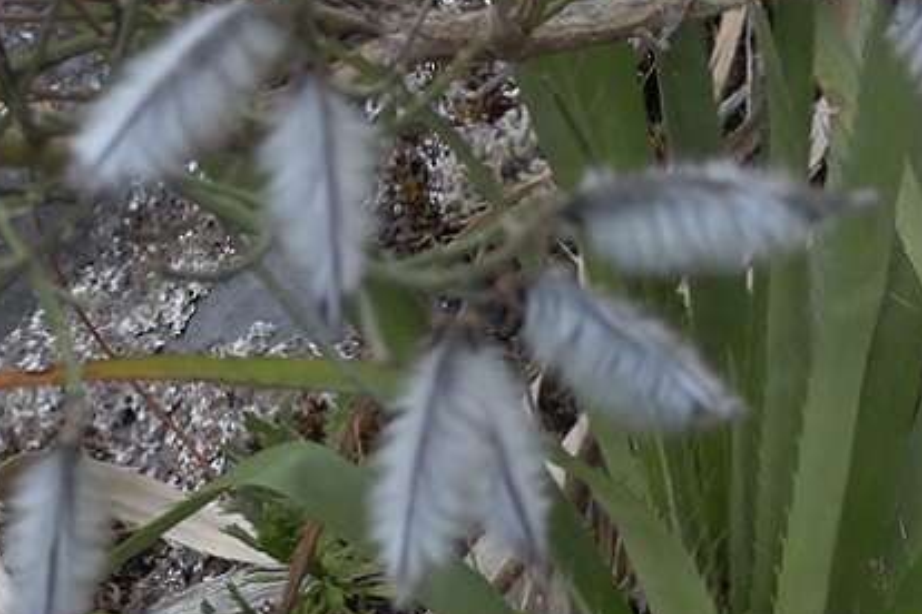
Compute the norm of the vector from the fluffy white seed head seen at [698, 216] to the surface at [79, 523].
approx. 8.9 centimeters
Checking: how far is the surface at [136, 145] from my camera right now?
approx. 29.7 centimeters
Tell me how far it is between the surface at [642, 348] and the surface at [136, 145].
approx. 5.9 centimeters
